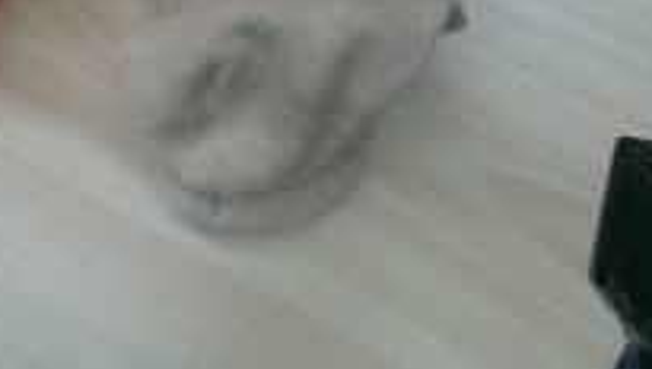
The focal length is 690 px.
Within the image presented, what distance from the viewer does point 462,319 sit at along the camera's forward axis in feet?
0.754

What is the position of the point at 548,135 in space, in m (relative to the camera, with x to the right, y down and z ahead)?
(0.067, -0.016, 0.229)

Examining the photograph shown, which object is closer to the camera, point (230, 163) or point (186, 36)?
point (186, 36)

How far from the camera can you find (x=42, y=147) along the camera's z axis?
216mm

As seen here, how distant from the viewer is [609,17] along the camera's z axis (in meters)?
0.229

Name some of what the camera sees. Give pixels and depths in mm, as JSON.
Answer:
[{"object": "crumpled tan sock", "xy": [300, 52], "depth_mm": 194}]

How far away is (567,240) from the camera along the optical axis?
9.09 inches

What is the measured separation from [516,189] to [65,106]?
14.6 centimetres

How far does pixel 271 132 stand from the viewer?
0.678ft

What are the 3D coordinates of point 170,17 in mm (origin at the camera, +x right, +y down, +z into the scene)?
(-46, -50, 199)

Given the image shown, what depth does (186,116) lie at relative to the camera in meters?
0.206

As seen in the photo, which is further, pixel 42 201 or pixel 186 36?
pixel 42 201

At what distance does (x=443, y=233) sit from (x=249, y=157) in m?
0.065

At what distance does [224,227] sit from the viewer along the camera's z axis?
0.223 meters

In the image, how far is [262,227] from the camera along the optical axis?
22.3cm

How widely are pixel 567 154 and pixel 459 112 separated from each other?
3.5cm

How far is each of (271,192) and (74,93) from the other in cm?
7.2
